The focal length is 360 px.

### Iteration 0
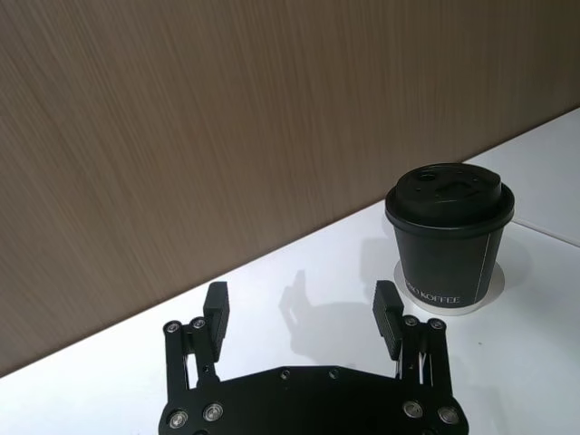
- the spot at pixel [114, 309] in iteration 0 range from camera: 37.0 centimetres

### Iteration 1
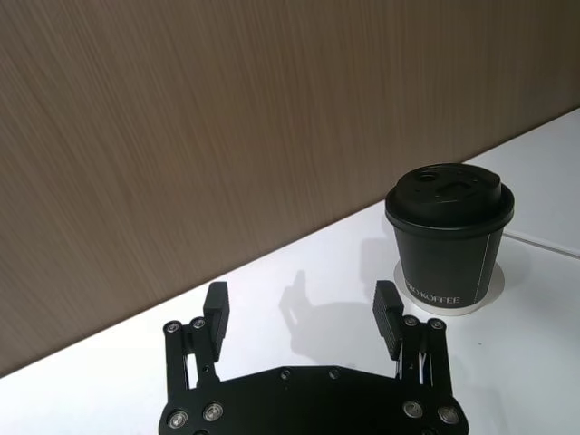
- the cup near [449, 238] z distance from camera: 22.1 centimetres

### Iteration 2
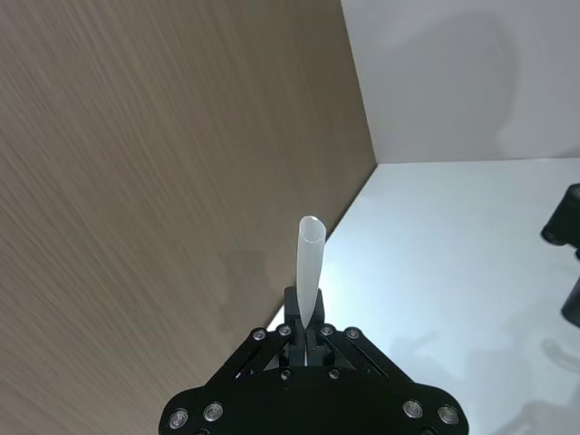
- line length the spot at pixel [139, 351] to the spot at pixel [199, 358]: 8.6 centimetres
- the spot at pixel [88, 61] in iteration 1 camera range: 27.8 centimetres
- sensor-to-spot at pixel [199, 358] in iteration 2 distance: 41.8 centimetres
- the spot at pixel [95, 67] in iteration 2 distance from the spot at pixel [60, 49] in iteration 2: 2.7 centimetres
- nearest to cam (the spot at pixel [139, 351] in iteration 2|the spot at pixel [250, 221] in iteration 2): The spot at pixel [139, 351] in iteration 2
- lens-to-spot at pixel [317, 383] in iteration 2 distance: 10.4 centimetres
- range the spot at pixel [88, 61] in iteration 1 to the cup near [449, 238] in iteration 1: 29.6 centimetres
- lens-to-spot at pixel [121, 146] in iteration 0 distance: 31.3 centimetres
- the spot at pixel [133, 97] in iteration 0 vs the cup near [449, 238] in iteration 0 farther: The spot at pixel [133, 97] in iteration 0
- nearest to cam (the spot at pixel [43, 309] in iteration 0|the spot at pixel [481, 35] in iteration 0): The spot at pixel [43, 309] in iteration 0
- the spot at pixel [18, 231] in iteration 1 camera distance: 30.1 centimetres
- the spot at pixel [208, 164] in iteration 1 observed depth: 35.7 centimetres
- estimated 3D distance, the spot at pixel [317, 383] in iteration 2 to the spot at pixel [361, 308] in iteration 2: 40.6 centimetres
